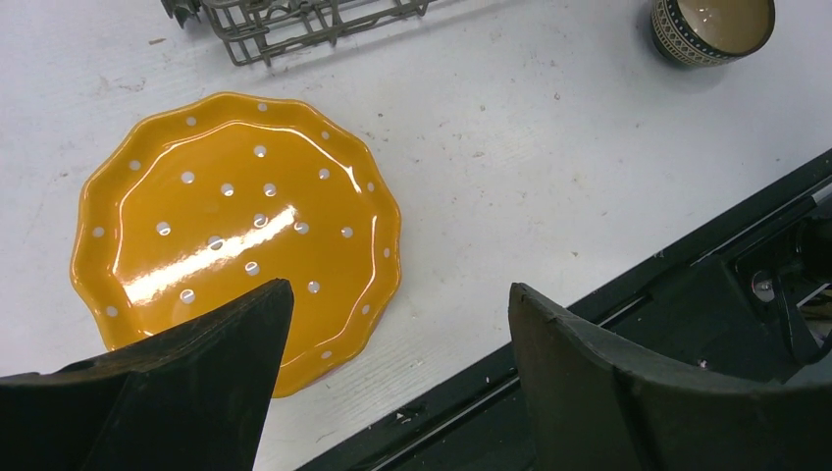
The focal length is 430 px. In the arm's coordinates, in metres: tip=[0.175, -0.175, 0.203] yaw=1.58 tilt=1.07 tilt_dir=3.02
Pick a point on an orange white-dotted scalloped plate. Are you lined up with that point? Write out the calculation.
Orange white-dotted scalloped plate: pixel (237, 198)
Going straight down, the gripper lands at: (358, 301)
Error right in the image ≈ -0.081 m
Error up in the image ≈ 0.066 m
Image right, in the arm's axes = (cos(yaw), sin(yaw)) = (cos(1.58), sin(1.58)) = (-0.009, 1.000)
Image up, in the arm's axes = (-sin(yaw), cos(yaw)) = (-1.000, -0.009)
Move = error right × image right + error up × image up = -0.081 × (-0.009, 1.000) + 0.066 × (-1.000, -0.009) = (-0.065, -0.082) m
Target = tip + move = (0.175, -0.175) + (-0.065, -0.082) = (0.110, -0.257) m
Distance to move = √((-0.065)² + (-0.082)²) = 0.105 m
Lined up (within 0.02 m)? 0.105 ≥ 0.02, so no
